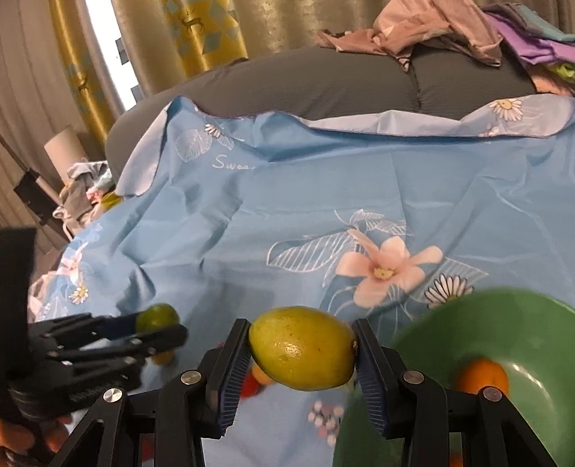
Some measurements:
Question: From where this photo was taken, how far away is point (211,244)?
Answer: Depth: 13.5 in.

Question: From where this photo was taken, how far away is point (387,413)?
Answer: Depth: 2.4 in.

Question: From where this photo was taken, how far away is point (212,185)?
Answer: Depth: 19.6 in.

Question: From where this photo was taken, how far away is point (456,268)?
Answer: Depth: 9.7 in.

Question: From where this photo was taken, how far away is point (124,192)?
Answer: Depth: 24.2 in.

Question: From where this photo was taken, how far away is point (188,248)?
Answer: Depth: 13.4 in.

